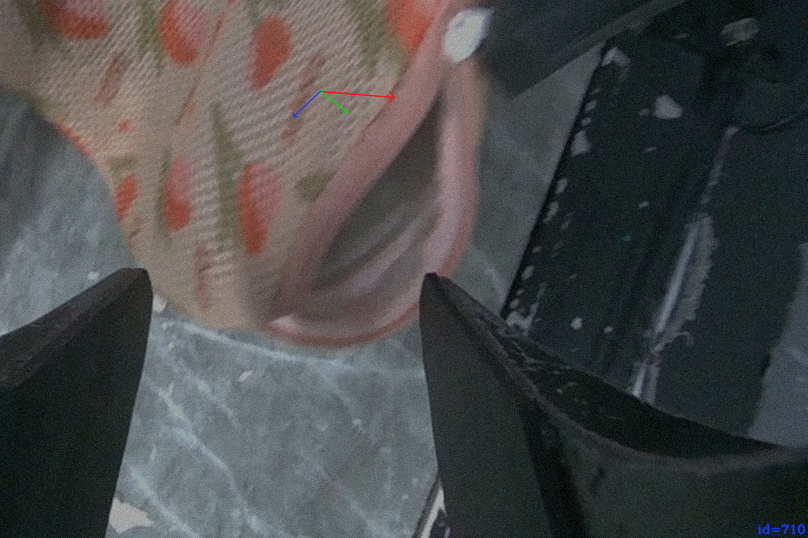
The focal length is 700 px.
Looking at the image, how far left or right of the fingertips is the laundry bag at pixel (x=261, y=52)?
0.009 m left
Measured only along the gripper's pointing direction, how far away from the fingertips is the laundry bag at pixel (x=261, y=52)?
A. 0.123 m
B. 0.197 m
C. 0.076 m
C. 0.076 m
